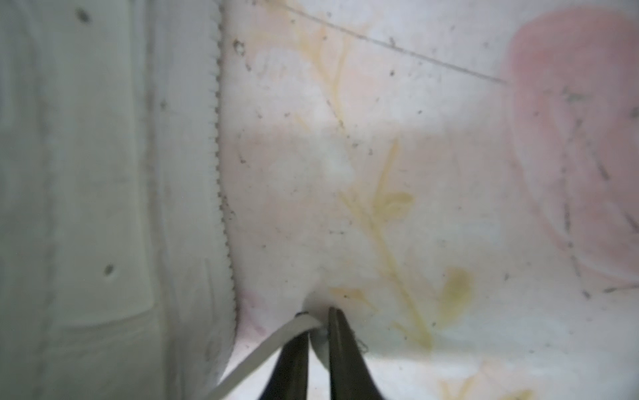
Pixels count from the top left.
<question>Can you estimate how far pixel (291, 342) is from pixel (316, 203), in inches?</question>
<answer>Estimated: 1.8 in.</answer>
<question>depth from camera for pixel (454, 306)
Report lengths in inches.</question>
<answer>I'd estimate 3.5 in.</answer>
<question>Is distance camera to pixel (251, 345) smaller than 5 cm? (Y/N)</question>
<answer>N</answer>
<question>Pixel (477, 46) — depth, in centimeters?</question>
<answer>Maybe 6.8 cm.</answer>
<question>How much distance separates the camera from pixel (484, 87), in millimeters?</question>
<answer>71 mm, roughly.</answer>
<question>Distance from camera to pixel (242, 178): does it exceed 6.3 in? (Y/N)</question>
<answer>N</answer>
